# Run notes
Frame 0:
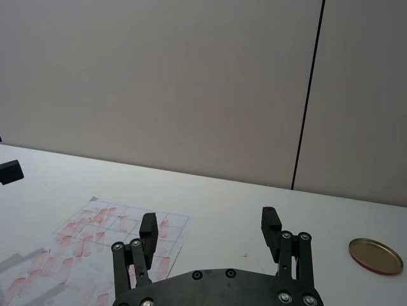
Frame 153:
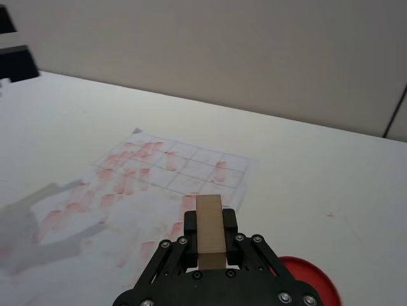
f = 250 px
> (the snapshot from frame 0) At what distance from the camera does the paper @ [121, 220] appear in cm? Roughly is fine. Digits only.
43
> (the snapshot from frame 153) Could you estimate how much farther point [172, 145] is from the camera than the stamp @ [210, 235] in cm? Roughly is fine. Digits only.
23
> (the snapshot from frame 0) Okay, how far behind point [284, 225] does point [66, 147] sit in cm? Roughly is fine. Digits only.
23
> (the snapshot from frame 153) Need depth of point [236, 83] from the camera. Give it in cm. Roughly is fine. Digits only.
47
